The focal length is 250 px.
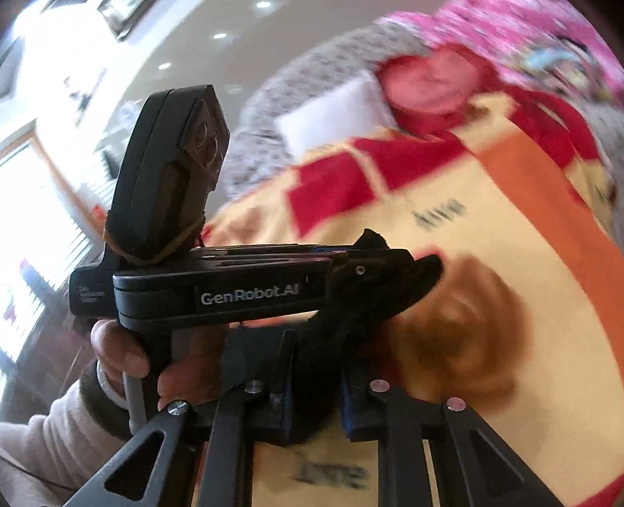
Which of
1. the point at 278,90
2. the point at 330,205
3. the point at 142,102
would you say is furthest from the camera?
the point at 142,102

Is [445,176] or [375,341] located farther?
[445,176]

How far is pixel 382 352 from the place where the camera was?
17.6 centimetres

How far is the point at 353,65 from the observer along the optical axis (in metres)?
0.747

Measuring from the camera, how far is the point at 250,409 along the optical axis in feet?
0.224

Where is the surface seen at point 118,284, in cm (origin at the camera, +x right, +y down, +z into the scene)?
(-6.9, 0.9, 6.9)

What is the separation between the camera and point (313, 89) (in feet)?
2.729

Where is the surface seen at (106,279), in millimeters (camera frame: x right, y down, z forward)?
(-89, 9, 81)

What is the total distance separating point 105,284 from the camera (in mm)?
80

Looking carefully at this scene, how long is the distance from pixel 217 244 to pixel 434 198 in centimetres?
38.4

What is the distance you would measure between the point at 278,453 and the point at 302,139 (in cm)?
87.4

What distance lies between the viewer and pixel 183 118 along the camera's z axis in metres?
0.084

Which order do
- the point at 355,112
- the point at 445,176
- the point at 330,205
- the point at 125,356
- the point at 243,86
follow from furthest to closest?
the point at 243,86, the point at 355,112, the point at 330,205, the point at 445,176, the point at 125,356

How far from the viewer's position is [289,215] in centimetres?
37.2

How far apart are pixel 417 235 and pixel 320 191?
0.158m

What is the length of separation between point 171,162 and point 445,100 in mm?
792

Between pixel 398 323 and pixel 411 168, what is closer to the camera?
pixel 398 323

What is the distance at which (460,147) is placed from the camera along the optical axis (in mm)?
254

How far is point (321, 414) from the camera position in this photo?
0.160 metres

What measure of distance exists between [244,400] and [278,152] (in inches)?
39.63

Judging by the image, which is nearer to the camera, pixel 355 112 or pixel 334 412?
pixel 334 412

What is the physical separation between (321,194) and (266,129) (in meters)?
0.791

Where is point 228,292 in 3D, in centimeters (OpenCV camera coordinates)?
(-2.8, 1.3, 7.9)
